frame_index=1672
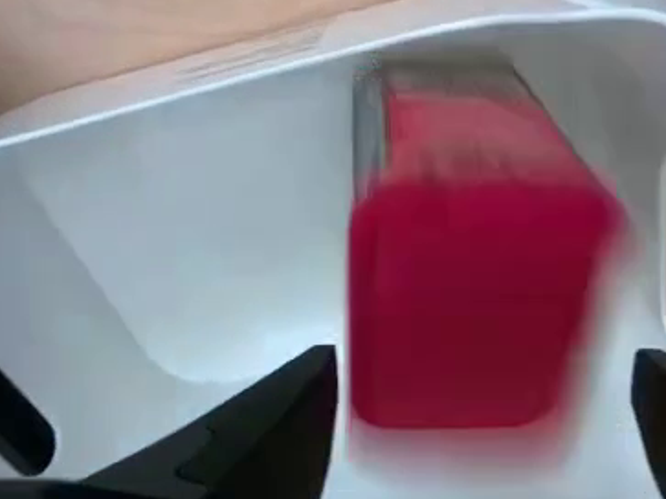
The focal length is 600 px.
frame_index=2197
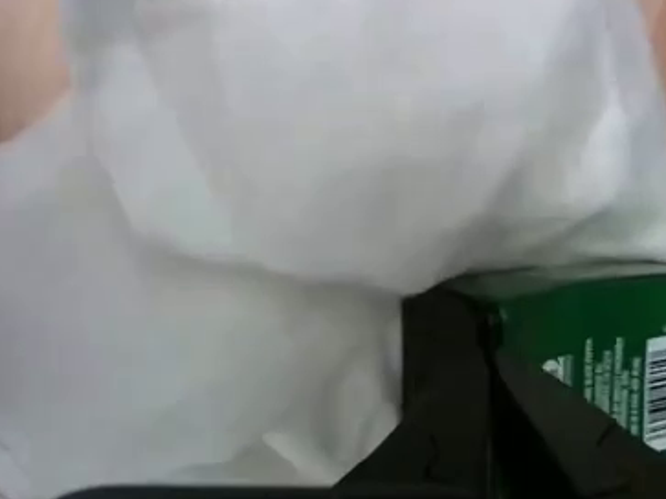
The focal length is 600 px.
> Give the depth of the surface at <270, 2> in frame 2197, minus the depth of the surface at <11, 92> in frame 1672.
-8.6 cm
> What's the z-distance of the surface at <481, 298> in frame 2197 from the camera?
11.5 cm
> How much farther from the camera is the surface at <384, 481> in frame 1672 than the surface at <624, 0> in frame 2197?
3.5 cm
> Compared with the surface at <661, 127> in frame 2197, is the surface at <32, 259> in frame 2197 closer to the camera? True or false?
True
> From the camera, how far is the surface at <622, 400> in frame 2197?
12.8 cm
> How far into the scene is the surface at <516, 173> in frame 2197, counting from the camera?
12.1 cm
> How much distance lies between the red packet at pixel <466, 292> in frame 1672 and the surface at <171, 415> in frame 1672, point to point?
18.0 cm
